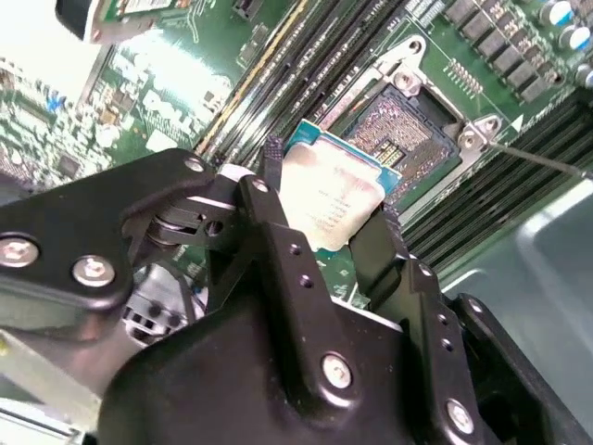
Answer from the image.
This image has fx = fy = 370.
estimated depth of the point at (410, 24): 0.157m
the point at (512, 344)-to-point at (522, 341) depth gap: 0.074m
the point at (195, 150) z-depth: 0.191m
depth at the point at (174, 232): 0.099m
front-most of the point at (486, 234), the point at (310, 215): The point at (310, 215)
the point at (310, 215) to the point at (174, 232) straight line: 0.065m
